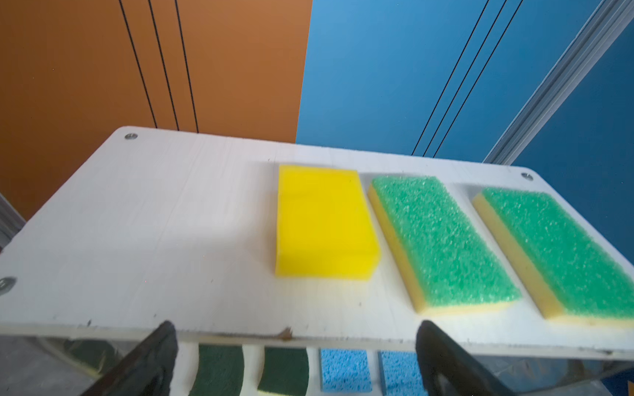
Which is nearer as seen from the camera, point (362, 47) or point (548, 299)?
point (548, 299)

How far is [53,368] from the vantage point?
37.2 centimetres

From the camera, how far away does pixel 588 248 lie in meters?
0.219

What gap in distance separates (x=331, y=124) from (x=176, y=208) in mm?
413

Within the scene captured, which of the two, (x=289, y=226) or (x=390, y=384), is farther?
(x=390, y=384)

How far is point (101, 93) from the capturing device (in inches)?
15.25

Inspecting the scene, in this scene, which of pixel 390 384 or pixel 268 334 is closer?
pixel 268 334

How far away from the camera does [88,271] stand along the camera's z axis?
0.497 ft

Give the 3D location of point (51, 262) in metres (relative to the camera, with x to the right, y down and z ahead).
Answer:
(-0.176, 0.040, 0.151)

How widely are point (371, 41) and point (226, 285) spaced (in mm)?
460

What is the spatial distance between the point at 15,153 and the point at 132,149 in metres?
0.403

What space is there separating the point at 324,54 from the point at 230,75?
17.3 centimetres

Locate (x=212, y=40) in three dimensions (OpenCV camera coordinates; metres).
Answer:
(-0.168, -0.237, 0.383)

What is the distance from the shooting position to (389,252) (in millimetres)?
208

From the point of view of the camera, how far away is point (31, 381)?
356mm

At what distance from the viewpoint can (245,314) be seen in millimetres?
153

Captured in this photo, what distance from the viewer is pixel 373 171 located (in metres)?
0.281
